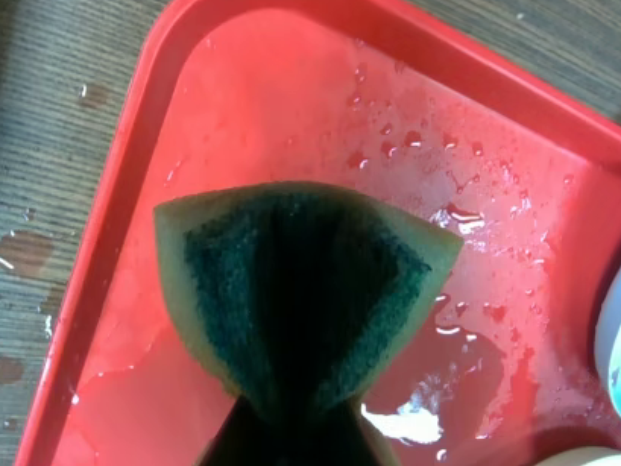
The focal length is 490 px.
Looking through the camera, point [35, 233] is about 15.9 cm away.
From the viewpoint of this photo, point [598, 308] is 26.1 cm away.
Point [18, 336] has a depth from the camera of 16.8 cm.
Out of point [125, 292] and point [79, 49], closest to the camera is point [79, 49].
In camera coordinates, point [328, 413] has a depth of 7.6 cm.
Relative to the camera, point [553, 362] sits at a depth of 26.4 cm.
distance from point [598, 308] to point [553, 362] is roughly 3.6 cm
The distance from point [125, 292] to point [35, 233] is 3.5 cm.
